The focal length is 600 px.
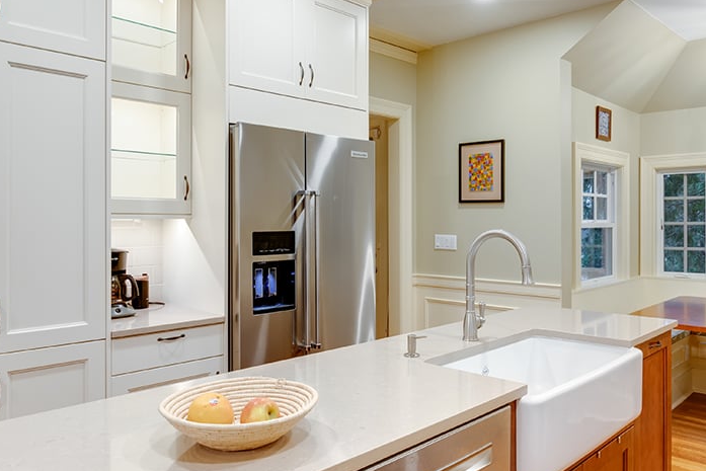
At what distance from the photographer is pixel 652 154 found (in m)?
4.96

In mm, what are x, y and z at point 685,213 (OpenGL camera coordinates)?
(2823, 188, -4892)

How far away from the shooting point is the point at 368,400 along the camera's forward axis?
1.38 m

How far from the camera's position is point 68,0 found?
2.29 meters

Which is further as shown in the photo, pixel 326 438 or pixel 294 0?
pixel 294 0

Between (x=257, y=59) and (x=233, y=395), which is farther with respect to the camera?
(x=257, y=59)

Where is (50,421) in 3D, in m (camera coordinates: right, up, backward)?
(-0.62, -0.39, -1.28)

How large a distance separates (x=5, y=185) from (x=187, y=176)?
2.81ft

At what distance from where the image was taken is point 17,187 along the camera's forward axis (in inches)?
85.5

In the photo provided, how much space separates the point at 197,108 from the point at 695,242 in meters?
4.14

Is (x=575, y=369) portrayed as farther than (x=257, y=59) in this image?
No

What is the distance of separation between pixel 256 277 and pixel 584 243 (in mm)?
2839

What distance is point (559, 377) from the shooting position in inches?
85.2

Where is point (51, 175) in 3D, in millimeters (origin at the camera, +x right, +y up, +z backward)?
(-1086, 216, -2248)

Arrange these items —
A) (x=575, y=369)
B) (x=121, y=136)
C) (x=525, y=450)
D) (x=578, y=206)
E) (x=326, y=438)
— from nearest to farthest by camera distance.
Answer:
(x=326, y=438), (x=525, y=450), (x=575, y=369), (x=121, y=136), (x=578, y=206)

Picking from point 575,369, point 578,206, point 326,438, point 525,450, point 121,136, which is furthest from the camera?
point 578,206

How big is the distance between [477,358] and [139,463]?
125 cm

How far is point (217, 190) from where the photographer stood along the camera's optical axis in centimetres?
272

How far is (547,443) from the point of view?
1.51 m

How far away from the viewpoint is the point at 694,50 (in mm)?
4307

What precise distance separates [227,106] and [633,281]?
372 cm

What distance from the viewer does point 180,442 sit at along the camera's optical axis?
3.80 feet

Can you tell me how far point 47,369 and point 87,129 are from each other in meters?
0.90
